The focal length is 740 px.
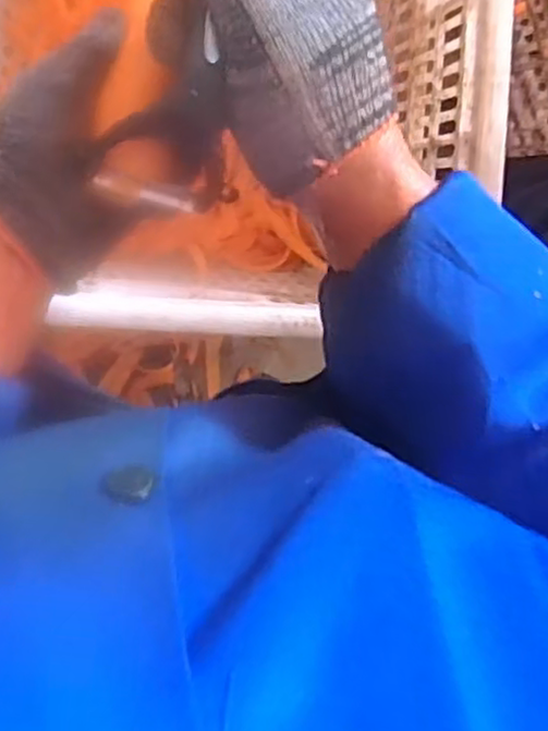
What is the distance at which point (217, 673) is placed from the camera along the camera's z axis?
221mm

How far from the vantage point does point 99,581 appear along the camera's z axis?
0.807 ft

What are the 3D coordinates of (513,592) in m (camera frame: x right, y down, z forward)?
(0.063, 0.059, 0.239)

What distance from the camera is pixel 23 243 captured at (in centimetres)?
30.9

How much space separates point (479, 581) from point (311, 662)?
2.19 inches

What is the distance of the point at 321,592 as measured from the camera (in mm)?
242

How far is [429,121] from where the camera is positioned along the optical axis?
0.597m

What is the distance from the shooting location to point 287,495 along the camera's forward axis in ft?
0.925

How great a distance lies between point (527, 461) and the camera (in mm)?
313

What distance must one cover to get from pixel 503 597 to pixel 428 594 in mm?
20

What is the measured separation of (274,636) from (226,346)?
1.988 ft

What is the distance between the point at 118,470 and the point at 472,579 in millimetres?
131

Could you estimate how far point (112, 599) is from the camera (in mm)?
240

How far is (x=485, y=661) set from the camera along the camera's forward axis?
22.0cm

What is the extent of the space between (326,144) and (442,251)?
0.201 feet

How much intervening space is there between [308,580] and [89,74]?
22.1 cm

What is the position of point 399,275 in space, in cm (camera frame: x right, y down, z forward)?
(4.8, -3.9, 30.7)

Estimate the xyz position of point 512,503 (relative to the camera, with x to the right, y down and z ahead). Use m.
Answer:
(0.084, 0.046, 0.311)
